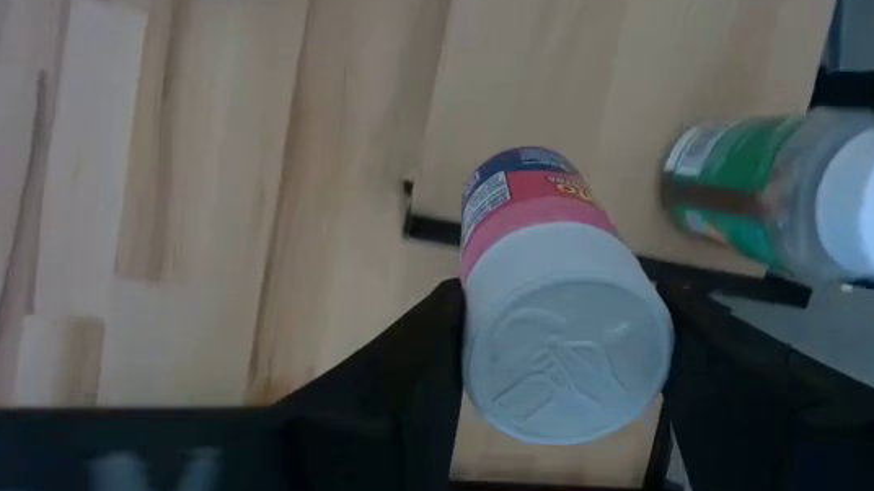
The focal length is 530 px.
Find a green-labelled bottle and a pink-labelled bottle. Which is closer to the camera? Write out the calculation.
Green-labelled bottle: pixel (807, 191), depth ≈ 18.4 cm
Pink-labelled bottle: pixel (553, 323), depth ≈ 8.8 cm
Compare the depths: 8.8 < 18.4
Closer to the camera: pink-labelled bottle
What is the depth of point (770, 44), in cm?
28.0
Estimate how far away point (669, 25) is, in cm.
26.4
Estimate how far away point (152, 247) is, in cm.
35.4
